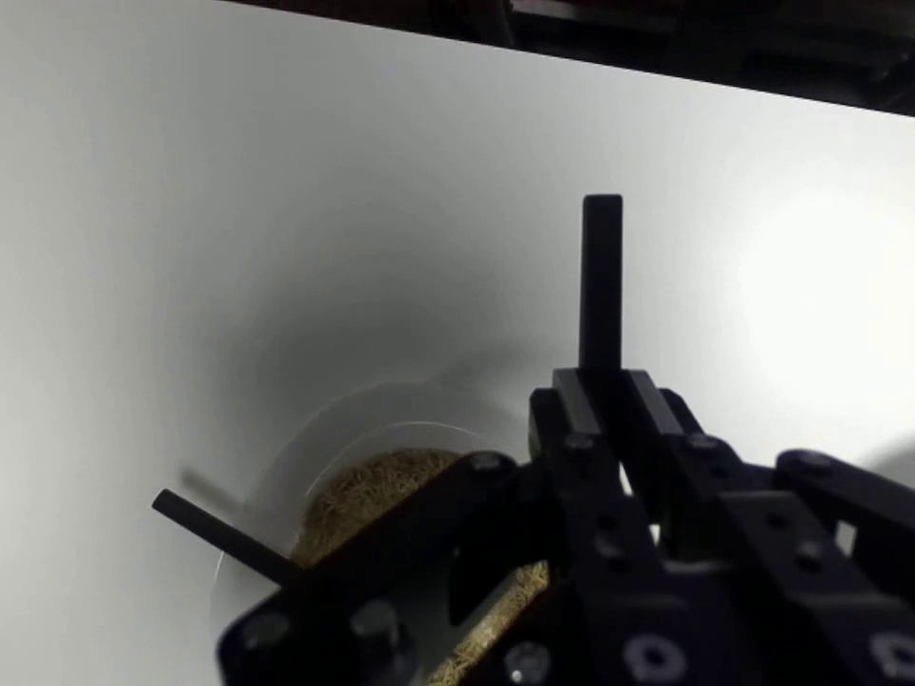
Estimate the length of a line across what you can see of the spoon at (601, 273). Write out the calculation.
True size ≈ 4.4 cm
Endpoints: (600, 368), (603, 194)
Size in pixels = √((603 − 600)² + (368 − 194)²) = 174 px
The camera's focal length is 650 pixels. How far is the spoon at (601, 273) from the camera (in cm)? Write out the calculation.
Depth = focal length × true size / size in pixels = 650 × 4.4 / 174 = 16.4 cm
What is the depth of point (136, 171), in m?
0.371
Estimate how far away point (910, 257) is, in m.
0.317
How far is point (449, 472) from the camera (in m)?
0.120
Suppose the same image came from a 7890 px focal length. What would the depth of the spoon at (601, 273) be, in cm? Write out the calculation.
Depth = focal length × true size / size in pixels = 7890 × 4.4 / 174 = 199.5 cm
